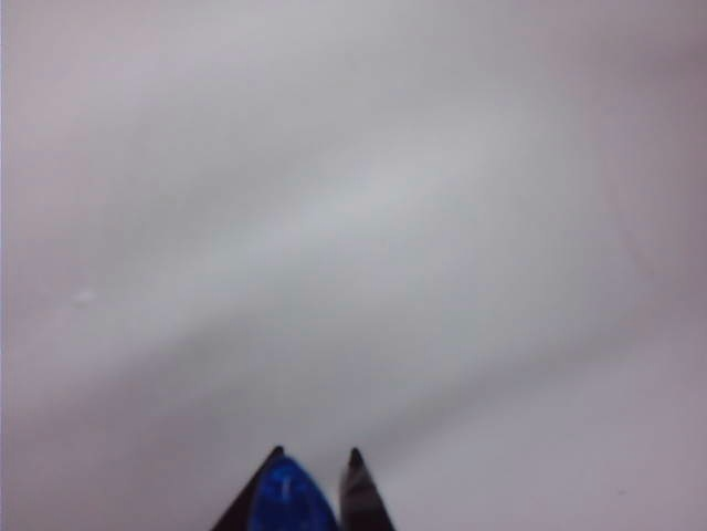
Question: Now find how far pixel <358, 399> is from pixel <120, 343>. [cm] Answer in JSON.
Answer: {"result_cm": 7.8}

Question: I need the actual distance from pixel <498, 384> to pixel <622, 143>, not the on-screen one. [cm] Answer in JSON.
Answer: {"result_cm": 9.1}

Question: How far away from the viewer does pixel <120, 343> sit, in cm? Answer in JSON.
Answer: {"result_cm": 15.7}

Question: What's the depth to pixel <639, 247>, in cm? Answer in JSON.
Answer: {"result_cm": 17.3}

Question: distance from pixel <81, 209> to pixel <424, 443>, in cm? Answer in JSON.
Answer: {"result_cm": 13.3}

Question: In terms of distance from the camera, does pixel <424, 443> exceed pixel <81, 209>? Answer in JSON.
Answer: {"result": true}

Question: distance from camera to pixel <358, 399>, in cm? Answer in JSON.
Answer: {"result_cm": 16.9}

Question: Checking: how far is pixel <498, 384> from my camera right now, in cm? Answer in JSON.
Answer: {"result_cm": 17.4}

